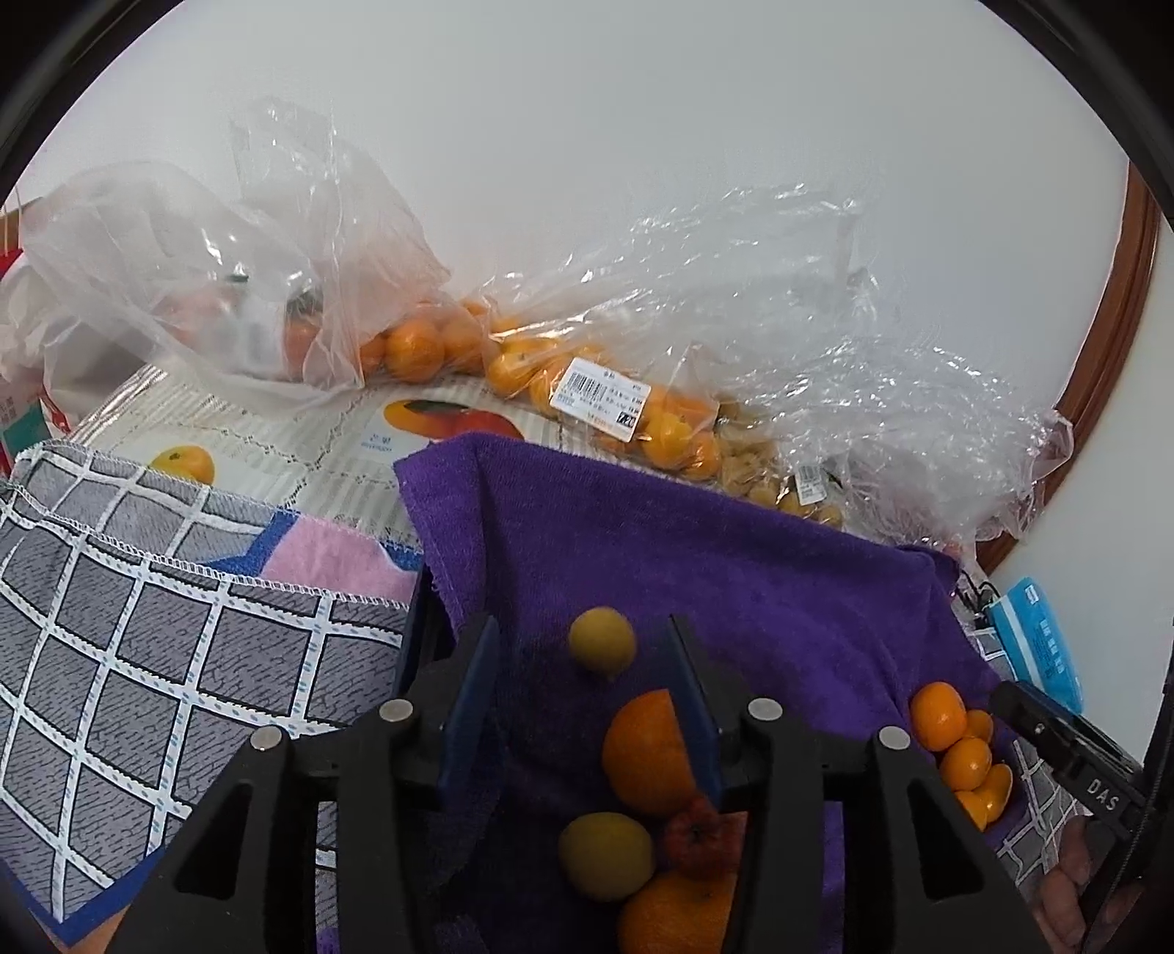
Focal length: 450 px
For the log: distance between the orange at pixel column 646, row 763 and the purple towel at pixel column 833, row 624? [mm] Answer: 171 millimetres or so.
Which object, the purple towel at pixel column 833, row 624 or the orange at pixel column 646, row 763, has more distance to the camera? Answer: The purple towel, by depth.
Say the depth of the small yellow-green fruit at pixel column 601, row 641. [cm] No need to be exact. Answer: Somewhere near 15 centimetres.
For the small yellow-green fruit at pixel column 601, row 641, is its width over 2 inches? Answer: No.
